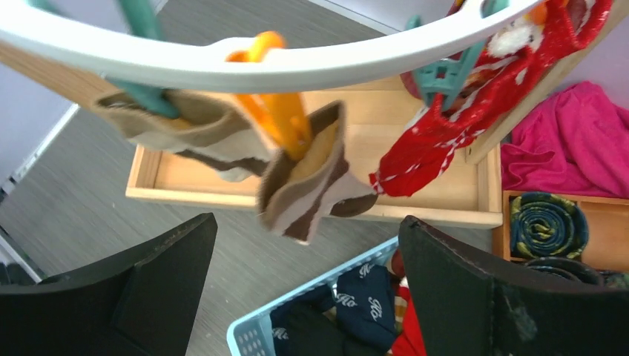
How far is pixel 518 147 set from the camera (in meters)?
0.438

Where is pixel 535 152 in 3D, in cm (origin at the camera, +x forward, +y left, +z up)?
(43.6, -30.8, 4.1)

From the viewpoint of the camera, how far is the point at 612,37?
1.259 ft

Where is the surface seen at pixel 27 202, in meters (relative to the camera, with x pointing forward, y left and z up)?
(0.623, 0.556, -0.041)

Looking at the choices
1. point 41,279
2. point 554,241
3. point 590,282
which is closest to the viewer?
point 590,282

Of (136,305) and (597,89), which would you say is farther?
(597,89)

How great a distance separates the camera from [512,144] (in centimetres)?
47.1

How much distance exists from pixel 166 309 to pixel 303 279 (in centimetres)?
40.7

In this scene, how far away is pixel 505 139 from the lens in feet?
1.597

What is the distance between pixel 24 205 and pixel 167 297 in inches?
28.96

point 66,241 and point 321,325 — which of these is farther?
point 66,241

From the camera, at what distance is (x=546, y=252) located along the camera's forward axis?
39.7 centimetres

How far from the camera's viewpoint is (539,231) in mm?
416

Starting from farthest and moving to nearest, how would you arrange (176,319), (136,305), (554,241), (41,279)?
1. (41,279)
2. (554,241)
3. (176,319)
4. (136,305)

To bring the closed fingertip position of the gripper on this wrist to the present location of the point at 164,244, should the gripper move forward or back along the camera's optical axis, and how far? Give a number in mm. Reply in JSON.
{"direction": "back", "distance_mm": 47}

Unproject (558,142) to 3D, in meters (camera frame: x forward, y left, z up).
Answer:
(0.435, -0.339, 0.055)

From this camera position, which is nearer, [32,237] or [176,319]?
[176,319]

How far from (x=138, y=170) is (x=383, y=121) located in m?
0.417

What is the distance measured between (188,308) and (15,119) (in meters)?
0.792

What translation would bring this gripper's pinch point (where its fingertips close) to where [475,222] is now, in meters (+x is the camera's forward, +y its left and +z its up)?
(0.268, -0.218, -0.035)

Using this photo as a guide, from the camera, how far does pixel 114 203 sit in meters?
0.587

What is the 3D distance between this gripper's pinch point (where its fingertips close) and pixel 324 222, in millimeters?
362

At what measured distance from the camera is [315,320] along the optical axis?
0.425 metres

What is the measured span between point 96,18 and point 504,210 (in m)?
0.844

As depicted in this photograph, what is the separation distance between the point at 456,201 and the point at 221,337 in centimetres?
41.2

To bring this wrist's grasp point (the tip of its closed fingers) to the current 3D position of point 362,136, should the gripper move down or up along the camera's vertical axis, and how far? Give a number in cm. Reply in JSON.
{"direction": "up", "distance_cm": 9.3}

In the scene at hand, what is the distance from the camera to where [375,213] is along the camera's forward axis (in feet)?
1.455
